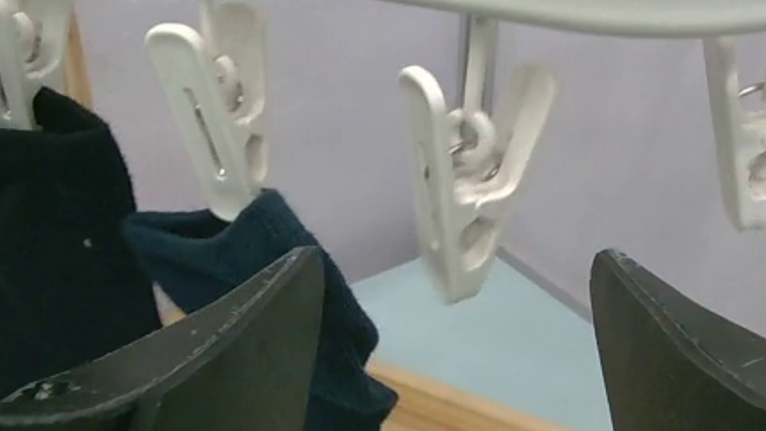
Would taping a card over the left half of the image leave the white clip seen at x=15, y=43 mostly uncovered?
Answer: no
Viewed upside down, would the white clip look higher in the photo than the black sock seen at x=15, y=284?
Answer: no
